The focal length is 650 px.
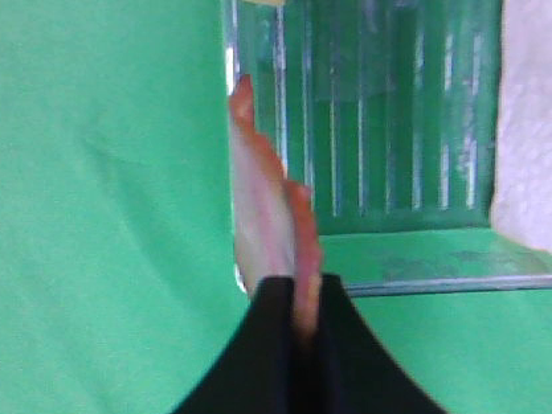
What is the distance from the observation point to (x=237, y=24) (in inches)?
9.64

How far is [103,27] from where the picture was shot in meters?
0.244

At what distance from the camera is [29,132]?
0.838 ft

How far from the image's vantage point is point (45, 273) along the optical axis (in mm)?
271

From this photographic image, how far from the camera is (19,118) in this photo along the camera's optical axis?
0.254m

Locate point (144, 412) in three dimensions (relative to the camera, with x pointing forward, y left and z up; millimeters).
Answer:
(289, 55, -86)

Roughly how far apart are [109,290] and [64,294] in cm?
1.8

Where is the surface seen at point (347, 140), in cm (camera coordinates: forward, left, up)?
(25.9, -2.9, 2.6)

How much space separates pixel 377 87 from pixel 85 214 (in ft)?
0.416

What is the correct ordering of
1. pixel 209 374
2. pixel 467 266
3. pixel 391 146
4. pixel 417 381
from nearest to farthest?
pixel 209 374, pixel 467 266, pixel 391 146, pixel 417 381

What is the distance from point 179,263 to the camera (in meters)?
0.272

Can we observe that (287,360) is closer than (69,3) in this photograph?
Yes

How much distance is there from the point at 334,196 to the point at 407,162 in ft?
0.107

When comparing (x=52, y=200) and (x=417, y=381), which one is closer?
(x=52, y=200)

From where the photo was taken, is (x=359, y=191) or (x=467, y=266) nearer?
(x=467, y=266)

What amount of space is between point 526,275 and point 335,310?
148 mm

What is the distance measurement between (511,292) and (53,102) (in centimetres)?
20.2

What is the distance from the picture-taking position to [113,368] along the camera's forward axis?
0.284 m

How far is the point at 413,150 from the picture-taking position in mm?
261

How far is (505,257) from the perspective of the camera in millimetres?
245

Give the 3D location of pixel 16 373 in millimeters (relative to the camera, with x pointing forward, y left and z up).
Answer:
(283, 107, -68)

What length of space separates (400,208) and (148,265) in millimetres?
105

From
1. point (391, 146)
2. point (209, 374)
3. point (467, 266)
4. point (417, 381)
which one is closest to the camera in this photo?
point (209, 374)
